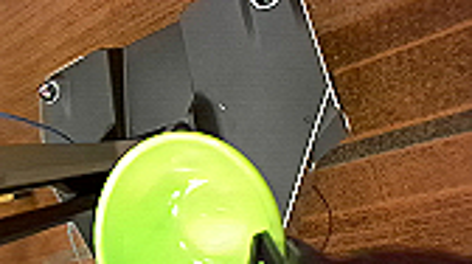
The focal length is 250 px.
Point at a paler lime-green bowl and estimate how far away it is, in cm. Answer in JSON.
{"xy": [186, 206], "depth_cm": 17.1}
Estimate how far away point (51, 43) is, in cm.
99.8
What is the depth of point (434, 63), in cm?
59.6
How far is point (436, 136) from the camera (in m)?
0.593
